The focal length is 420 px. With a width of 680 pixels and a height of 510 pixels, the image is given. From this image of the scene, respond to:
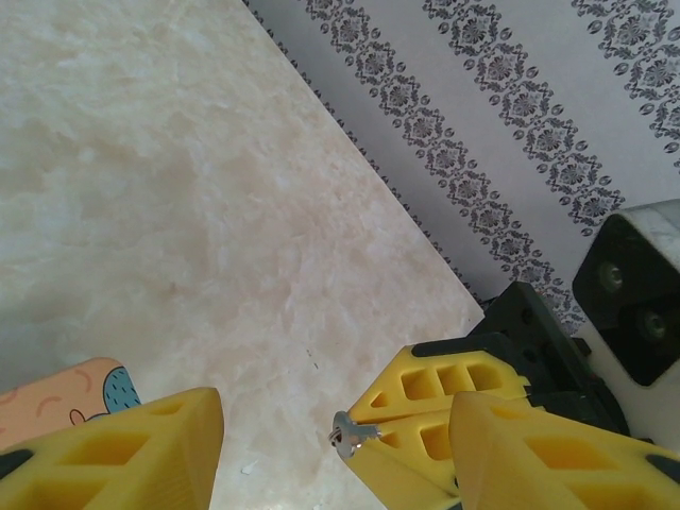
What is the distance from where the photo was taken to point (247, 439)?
33.1 centimetres

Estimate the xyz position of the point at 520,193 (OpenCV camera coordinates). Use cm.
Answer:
(28.0, -9.7, 62.2)

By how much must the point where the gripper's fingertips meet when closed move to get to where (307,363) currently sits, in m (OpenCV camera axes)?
(-0.025, 0.067, 0.307)

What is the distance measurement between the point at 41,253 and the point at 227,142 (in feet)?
0.730

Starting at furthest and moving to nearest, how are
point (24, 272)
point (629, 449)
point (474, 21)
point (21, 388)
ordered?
point (474, 21), point (24, 272), point (21, 388), point (629, 449)

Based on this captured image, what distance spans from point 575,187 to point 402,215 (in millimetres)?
244

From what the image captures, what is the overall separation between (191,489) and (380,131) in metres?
0.648

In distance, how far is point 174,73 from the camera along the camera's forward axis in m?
0.443

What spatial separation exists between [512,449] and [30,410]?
21.6 centimetres

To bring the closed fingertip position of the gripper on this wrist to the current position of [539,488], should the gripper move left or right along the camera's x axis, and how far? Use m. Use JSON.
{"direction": "right", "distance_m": 0.027}

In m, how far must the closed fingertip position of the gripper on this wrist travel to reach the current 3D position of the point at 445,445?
0.056

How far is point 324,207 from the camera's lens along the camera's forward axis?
0.517 m

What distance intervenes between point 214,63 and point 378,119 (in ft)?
0.888

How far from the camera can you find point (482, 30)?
538mm

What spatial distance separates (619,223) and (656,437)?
0.073 metres

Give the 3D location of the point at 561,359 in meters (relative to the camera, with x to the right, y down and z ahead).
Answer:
(0.084, 0.037, 0.153)

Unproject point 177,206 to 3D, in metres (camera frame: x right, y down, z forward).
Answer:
(-0.140, -0.047, 0.378)

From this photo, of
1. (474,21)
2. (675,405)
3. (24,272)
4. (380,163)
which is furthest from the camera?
(380,163)

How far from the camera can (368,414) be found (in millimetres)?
134

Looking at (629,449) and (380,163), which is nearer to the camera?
(629,449)

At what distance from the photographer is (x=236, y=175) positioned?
441mm

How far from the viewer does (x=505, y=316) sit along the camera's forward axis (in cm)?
18.0

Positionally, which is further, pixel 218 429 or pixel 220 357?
pixel 220 357

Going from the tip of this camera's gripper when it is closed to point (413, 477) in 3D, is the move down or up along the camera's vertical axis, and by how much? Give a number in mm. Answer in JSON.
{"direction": "down", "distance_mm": 30}

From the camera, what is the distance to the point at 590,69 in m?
0.509

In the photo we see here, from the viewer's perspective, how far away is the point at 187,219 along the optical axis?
0.379 m

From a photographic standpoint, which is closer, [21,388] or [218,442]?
[218,442]
